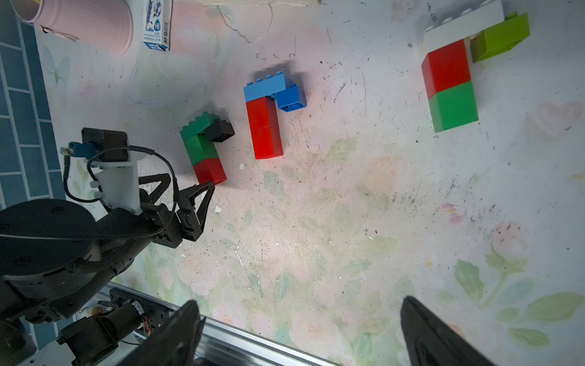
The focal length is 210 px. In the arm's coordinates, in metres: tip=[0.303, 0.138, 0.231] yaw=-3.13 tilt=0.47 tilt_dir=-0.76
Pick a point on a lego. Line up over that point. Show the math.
Lego: pixel (264, 123)
Going straight down, the gripper lands at: (348, 205)
Offset right in the picture: about -0.119 m
Offset up in the picture: about 0.107 m
Picture right, in the arm's axes = (cos(yaw), sin(yaw)) = (cos(-3.13), sin(-3.13)) = (-1.000, -0.012)
Picture up, in the arm's axes = (-sin(yaw), cos(yaw)) = (0.012, -1.000)
Move = offset right * picture right + offset up * picture up = -0.119 * (-1.000, -0.012) + 0.107 * (0.012, -1.000) = (0.120, -0.106) m
New position = tip + move = (0.303, 0.138) + (0.120, -0.106) = (0.423, 0.032) m
Length of the move = sqrt(0.120^2 + (-0.106)^2) = 0.160 m
Lined up before the move (within 0.02 m)? 0.160 >= 0.02, so no
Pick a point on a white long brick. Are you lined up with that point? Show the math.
White long brick: pixel (461, 27)
Going straight down, the gripper lands at: (348, 205)
Offset right in the picture: about 0.104 m
Offset up in the picture: about 0.185 m
Picture right, in the arm's axes = (cos(yaw), sin(yaw)) = (cos(-3.13), sin(-3.13)) = (-1.000, -0.012)
Picture up, in the arm's axes = (-sin(yaw), cos(yaw)) = (0.012, -1.000)
Move = offset right * picture right + offset up * picture up = 0.104 * (-1.000, -0.012) + 0.185 * (0.012, -1.000) = (-0.102, -0.186) m
New position = tip + move = (0.303, 0.138) + (-0.102, -0.186) = (0.201, -0.048) m
Length of the move = sqrt((-0.102)^2 + (-0.186)^2) = 0.212 m
Lined up (within 0.02 m)? 0.212 >= 0.02, so no
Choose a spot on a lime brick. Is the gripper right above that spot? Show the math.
Lime brick: pixel (500, 37)
Going straight down, the gripper lands at: (348, 205)
Offset right in the picture: about 0.136 m
Offset up in the picture: about 0.170 m
Picture right, in the arm's axes = (cos(yaw), sin(yaw)) = (cos(-3.13), sin(-3.13)) = (-1.000, -0.012)
Picture up, in the arm's axes = (-sin(yaw), cos(yaw)) = (0.012, -1.000)
Move = offset right * picture right + offset up * picture up = 0.136 * (-1.000, -0.012) + 0.170 * (0.012, -1.000) = (-0.134, -0.172) m
New position = tip + move = (0.303, 0.138) + (-0.134, -0.172) = (0.169, -0.034) m
Length of the move = sqrt((-0.134)^2 + (-0.172)^2) = 0.218 m
Lined up (within 0.02 m)? 0.218 >= 0.02, so no
